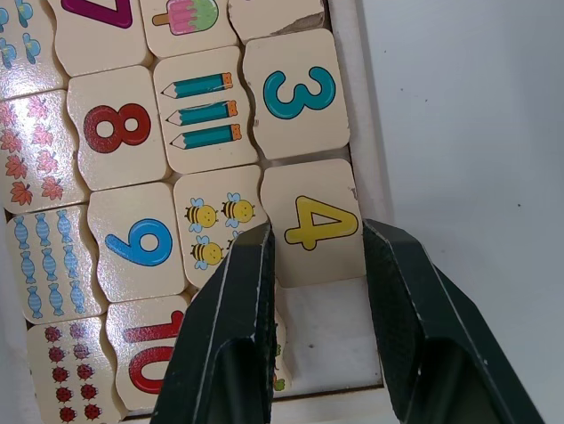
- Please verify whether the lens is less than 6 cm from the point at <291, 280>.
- no
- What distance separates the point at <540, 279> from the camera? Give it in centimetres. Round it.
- 11 cm
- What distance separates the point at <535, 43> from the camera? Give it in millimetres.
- 102 mm
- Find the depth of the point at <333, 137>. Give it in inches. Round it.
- 4 in
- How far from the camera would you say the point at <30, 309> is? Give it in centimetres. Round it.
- 11 cm
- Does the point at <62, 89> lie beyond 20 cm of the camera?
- no
